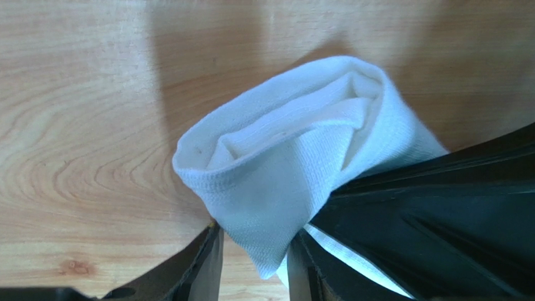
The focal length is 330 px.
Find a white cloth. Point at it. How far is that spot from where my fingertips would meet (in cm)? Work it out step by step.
Where the fingertips would meet: pixel (254, 228), depth ~ 14.9 cm
White cloth: pixel (321, 127), depth ~ 11.0 cm
Forward = object depth - fingertip depth = 11.0 - 14.9 = -3.9 cm
Right of the fingertips ~ 2.2 cm
Down from the fingertips ~ -3.8 cm
Total distance = sqrt(forward**2 + right**2 + down**2) = sqrt((-3.9)**2 + 2.2**2 + (-3.8)**2) = 5.9 cm
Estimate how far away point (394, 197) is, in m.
0.110
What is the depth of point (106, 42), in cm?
10.3
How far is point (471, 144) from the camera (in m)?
0.140
